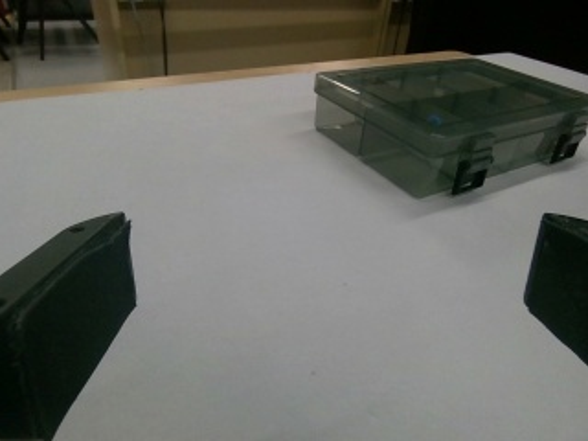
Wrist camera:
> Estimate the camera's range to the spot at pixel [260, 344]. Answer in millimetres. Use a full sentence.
The spot at pixel [260, 344] is at a depth of 168 millimetres.
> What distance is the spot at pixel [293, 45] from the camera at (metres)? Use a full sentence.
The spot at pixel [293, 45] appears at a camera distance of 1.740 metres.
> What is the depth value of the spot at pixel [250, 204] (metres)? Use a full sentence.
The spot at pixel [250, 204] sits 0.252 metres from the camera.
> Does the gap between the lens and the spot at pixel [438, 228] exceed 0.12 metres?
Yes
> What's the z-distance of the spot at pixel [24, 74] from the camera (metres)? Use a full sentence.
Seen from the camera, the spot at pixel [24, 74] lies at a depth of 2.515 metres.
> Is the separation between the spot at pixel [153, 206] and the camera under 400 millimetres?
Yes
